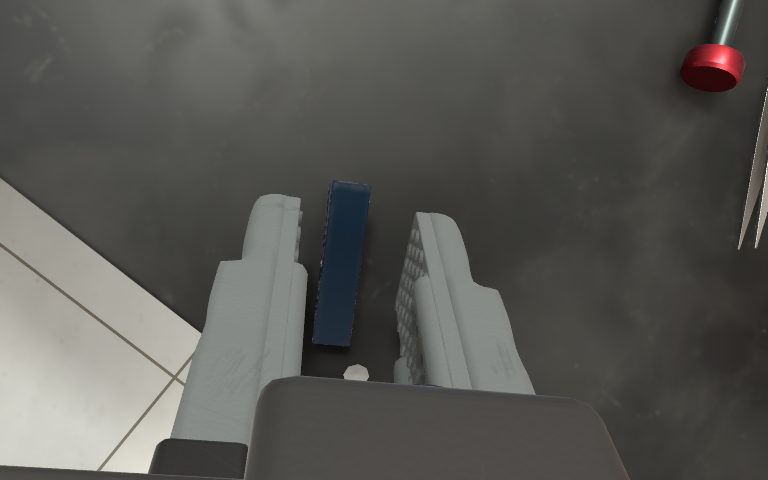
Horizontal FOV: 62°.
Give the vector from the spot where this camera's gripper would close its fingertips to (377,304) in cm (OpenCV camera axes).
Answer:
(0.6, 1.5, 2.2)

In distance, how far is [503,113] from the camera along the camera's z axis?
189mm

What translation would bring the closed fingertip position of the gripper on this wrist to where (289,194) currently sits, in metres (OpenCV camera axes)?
(-0.018, -0.016, 0.020)

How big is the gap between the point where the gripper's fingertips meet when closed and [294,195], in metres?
0.03

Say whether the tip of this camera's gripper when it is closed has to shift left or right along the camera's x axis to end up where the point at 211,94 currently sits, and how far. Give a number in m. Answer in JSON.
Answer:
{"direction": "left", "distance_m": 0.039}

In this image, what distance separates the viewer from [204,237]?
17.4 cm

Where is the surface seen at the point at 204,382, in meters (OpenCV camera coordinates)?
(-0.026, 0.021, 0.094)

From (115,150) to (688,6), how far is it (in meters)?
0.18

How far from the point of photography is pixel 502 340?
11.5 centimetres

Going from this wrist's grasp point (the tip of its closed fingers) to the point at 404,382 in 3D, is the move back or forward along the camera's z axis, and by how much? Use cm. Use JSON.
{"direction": "back", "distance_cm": 2.3}

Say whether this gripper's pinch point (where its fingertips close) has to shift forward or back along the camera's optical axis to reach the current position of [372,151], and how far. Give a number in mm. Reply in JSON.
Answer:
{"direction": "forward", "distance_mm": 24}

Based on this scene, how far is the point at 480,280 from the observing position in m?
0.18

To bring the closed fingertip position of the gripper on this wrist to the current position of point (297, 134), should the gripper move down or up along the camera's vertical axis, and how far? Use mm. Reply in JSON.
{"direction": "up", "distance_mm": 33}

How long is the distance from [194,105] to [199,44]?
0.056 ft

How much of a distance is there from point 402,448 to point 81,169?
15.0 centimetres

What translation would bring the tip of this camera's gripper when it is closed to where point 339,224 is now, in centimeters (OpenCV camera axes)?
(-0.3, -0.7, 0.7)

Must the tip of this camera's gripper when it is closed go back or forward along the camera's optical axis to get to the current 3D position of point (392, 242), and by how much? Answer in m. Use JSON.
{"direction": "forward", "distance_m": 0.024}

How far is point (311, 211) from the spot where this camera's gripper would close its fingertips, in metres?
0.03

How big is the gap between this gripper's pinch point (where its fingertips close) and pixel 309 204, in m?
0.03

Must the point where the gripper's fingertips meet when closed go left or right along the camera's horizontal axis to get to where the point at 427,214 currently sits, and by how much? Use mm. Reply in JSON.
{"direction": "right", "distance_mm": 19}
